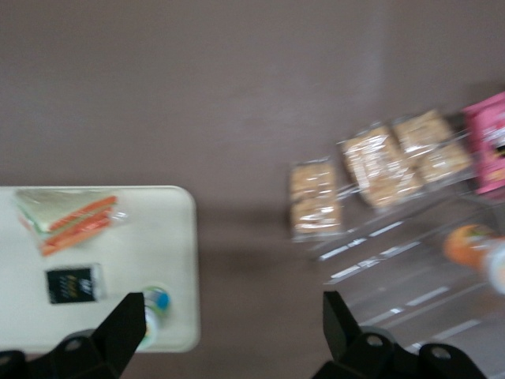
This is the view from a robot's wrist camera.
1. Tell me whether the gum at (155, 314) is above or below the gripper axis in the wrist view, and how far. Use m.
0.176 m down
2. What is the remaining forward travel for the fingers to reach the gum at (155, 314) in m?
0.287 m
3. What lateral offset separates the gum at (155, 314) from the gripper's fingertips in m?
0.146 m to the left
